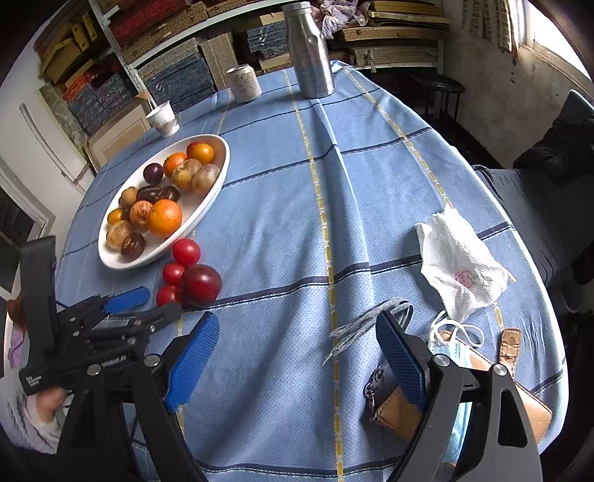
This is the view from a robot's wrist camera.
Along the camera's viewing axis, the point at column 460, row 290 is 15.2 cm out.
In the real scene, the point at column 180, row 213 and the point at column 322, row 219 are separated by 16.6 cm, point to point.
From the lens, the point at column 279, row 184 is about 26.4 cm away.
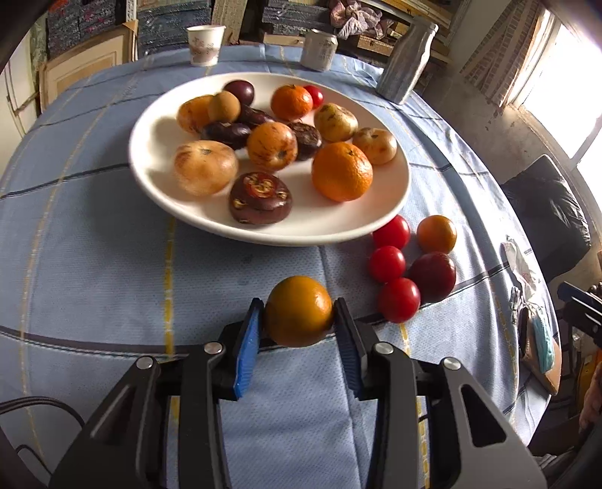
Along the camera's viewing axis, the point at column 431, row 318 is 15.9 cm out.
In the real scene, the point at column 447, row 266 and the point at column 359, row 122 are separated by 19.0 cm, point to point.
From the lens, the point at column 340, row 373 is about 12.7 cm away.
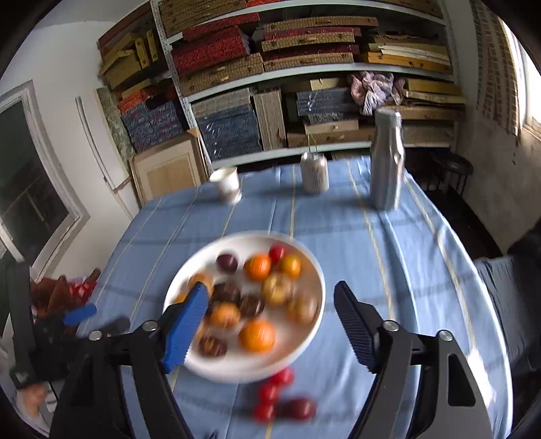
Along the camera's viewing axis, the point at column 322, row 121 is 112.3 cm out.
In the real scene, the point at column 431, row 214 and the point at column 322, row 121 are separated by 100.6 cm, point to point.
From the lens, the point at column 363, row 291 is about 28.5 cm away.
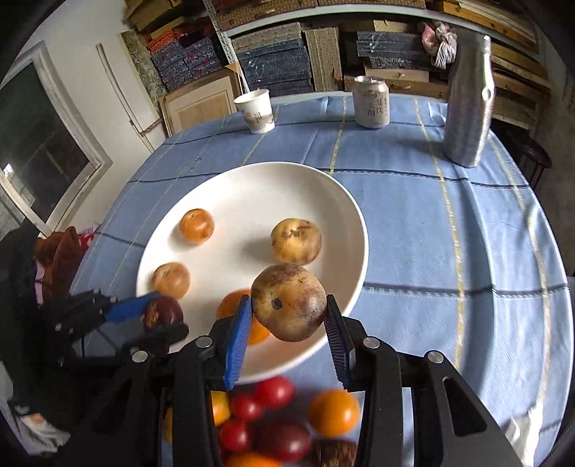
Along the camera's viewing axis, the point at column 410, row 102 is 34.4 cm out.
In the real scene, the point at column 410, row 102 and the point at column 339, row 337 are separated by 49.1 cm, point to point.
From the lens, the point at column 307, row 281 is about 11.1 cm away.
